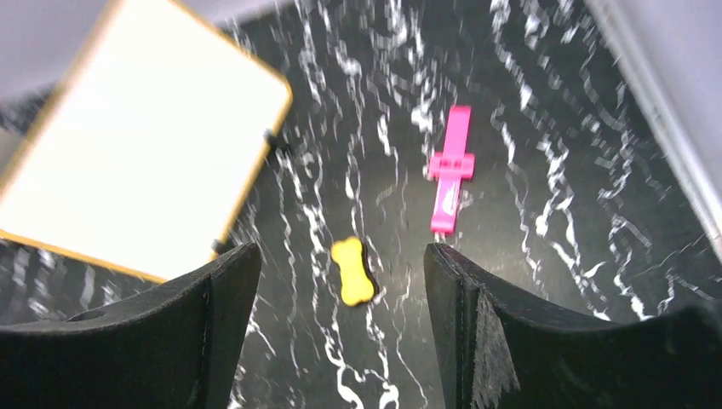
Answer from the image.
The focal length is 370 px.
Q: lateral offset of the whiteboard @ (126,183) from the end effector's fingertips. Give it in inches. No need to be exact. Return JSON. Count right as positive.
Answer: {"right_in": -10}
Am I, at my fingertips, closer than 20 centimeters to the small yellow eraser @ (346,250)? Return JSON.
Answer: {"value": false}
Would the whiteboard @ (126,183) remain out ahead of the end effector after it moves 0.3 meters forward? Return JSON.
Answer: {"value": false}
